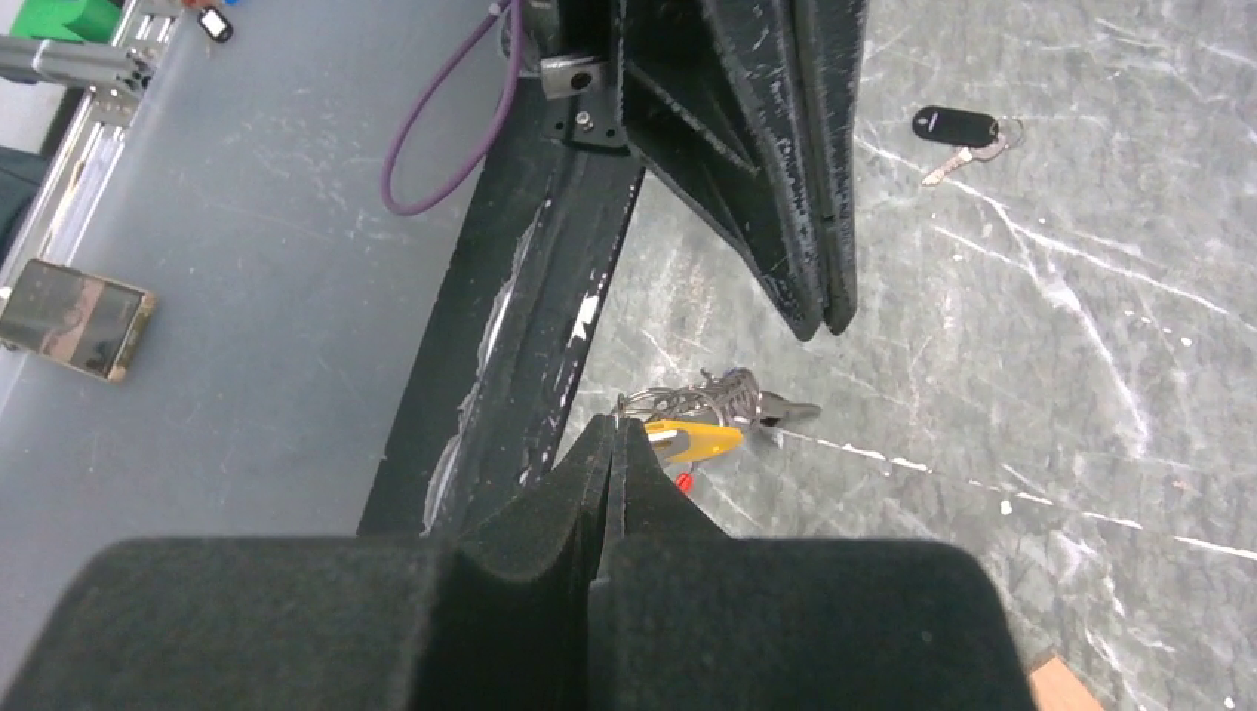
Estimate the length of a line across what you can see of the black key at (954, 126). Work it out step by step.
Physical span ~ 5.0 cm
Edges: (912, 120), (998, 134)
Span in the image = sqrt((998 - 912)**2 + (134 - 120)**2) = 87 px
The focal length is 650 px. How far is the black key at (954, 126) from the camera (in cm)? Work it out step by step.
Distance from the camera = focal length * physical span / span in the image = 650 * 5.0 / 87 = 37.4 cm
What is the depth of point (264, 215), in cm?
52.0
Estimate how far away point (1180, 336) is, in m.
0.337
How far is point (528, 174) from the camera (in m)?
0.461
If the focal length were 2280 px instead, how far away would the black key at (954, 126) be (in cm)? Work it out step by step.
Distance from the camera = focal length * physical span / span in the image = 2280 * 5.0 / 87 = 131.0 cm
